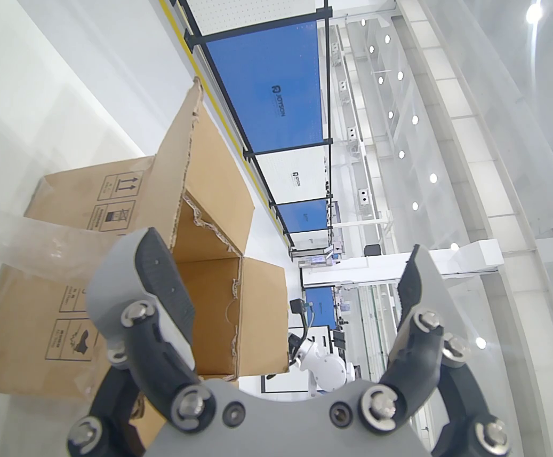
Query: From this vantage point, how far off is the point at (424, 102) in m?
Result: Approximately 5.45 m
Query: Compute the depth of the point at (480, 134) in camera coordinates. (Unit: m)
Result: Approximately 4.49 m
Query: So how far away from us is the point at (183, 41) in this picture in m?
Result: Approximately 2.00 m
